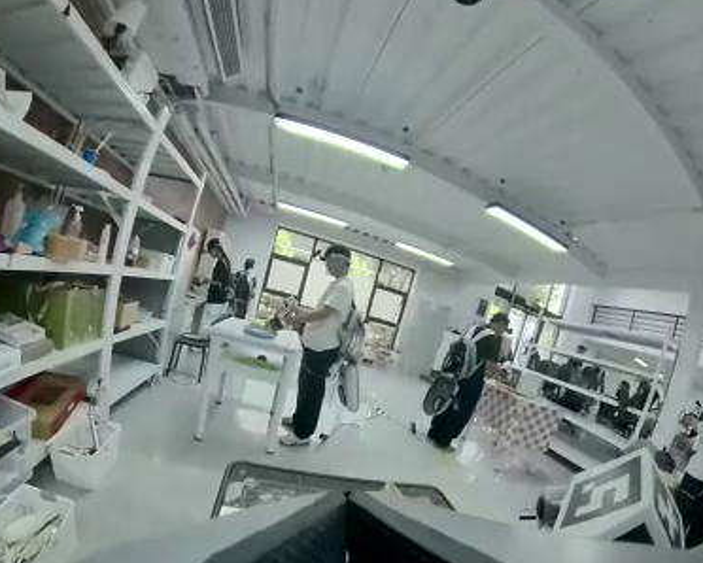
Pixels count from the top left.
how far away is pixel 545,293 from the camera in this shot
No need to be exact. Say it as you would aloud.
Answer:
four hundred ninety-two centimetres
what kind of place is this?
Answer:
It's a bright indoor workshop-style room with white shelving and work tables.
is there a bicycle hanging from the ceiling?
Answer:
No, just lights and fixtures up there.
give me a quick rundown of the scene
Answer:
Several people are standing around a white room, and at least two of them wear backpack-like gear while working at tables. Shelves on the left hold bottles, boxes and bins, and there are more shelves on the right. Long ceiling lights are on and there are large windows at the back.
